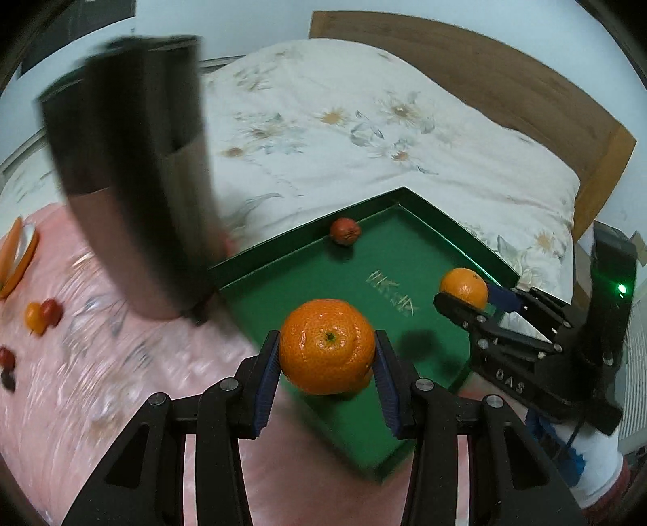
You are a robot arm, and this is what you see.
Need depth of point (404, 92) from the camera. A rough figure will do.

about 55 cm

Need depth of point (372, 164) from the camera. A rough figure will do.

about 41 cm

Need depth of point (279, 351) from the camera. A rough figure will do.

about 11 cm

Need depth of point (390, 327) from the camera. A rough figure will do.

about 23 cm

